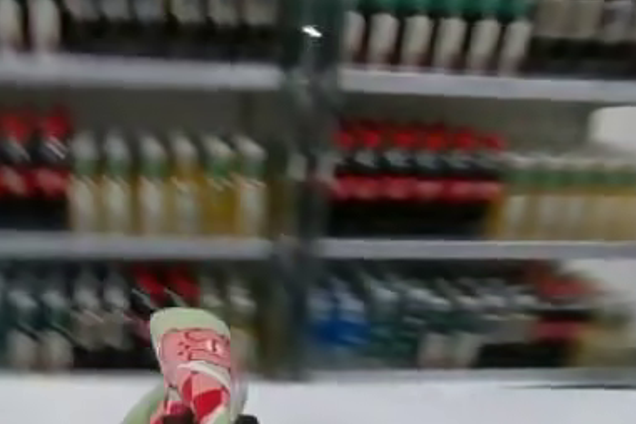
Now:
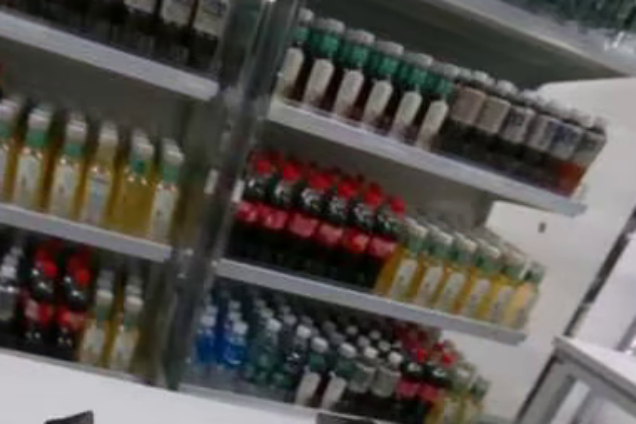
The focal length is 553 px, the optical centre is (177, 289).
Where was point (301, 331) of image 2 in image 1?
[415, 294]
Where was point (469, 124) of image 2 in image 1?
[557, 36]
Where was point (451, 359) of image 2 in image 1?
[587, 289]
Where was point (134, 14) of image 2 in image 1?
[186, 25]
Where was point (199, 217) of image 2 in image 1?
[289, 205]
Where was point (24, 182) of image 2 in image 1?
[114, 212]
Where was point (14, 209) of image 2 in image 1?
[110, 240]
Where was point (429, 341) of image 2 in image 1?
[558, 275]
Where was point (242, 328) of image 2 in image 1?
[356, 304]
